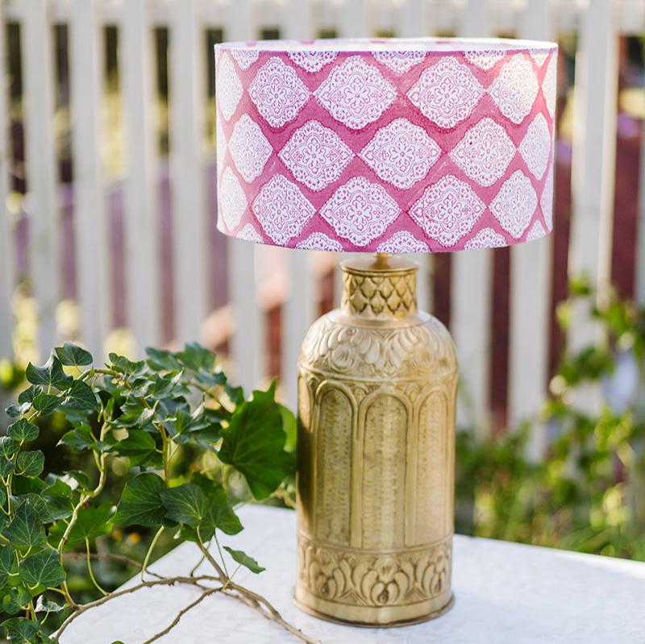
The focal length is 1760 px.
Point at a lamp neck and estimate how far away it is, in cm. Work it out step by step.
Location: (379, 287)
Edges: (343, 286), (416, 288)
Span in pixels = sqrt((416 - 343)^2 + (288 - 286)^2) = 73 px
True span ≈ 6.8 cm
Distance from the camera = focal length * true span / span in pixels = 1760 * 6.8 / 73 = 163.9 cm
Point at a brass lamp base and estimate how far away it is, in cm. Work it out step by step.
Location: (375, 454)
Edges: (375, 625), (378, 255)
Span in pixels = sqrt((378 - 375)^2 + (625 - 255)^2) = 370 px
True span ≈ 34.3 cm
Distance from the camera = focal length * true span / span in pixels = 1760 * 34.3 / 370 = 163.2 cm
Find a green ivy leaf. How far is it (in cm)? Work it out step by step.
Location: (258, 444)
Edges: (253, 392), (263, 498)
Span in pixels = sqrt((263 - 253)^2 + (498 - 392)^2) = 106 px
True span ≈ 10.2 cm
Distance from the camera = focal length * true span / span in pixels = 1760 * 10.2 / 106 = 169.4 cm
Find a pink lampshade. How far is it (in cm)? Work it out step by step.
Location: (384, 143)
Edges: (218, 145), (551, 143)
Span in pixels = sqrt((551 - 218)^2 + (145 - 143)^2) = 333 px
True span ≈ 28.2 cm
Distance from the camera = focal length * true span / span in pixels = 1760 * 28.2 / 333 = 149.0 cm
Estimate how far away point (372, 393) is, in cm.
159.4
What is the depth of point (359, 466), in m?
1.613
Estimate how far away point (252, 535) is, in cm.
187.5
